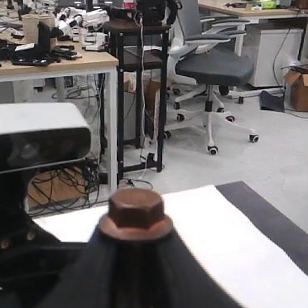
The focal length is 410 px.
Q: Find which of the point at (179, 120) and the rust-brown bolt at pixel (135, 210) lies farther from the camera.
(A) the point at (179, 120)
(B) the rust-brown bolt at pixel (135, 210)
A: (A)
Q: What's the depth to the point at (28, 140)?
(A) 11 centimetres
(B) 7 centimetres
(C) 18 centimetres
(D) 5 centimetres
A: (C)
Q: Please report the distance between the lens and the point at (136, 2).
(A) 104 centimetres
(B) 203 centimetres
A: (B)
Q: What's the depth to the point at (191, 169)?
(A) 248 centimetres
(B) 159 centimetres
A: (A)
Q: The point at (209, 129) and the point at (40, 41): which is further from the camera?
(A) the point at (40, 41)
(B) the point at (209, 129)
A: (B)
